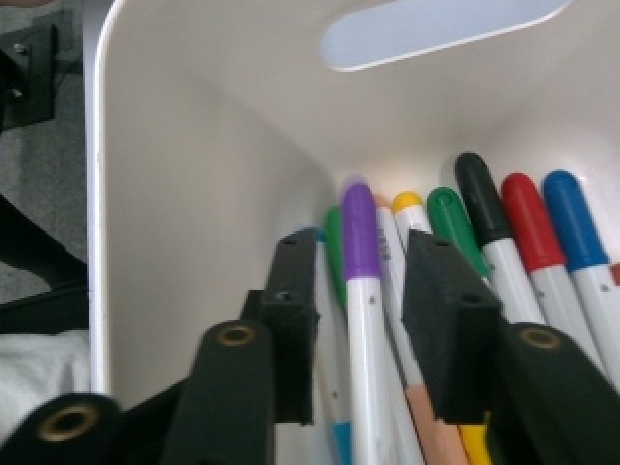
camera to the bin at pixel (196, 194) distance pls
12.0 centimetres
If I'm looking through this camera, how far away is the purple-capped marker at pixel (359, 284)?
17.9 centimetres
Nearer to camera: the surface at (61, 170), or the surface at (377, 288)?
the surface at (377, 288)
Depth reading at the surface at (337, 79)?
15.3 centimetres
From this vantage point, how far off is the surface at (107, 172)?
8.3 centimetres
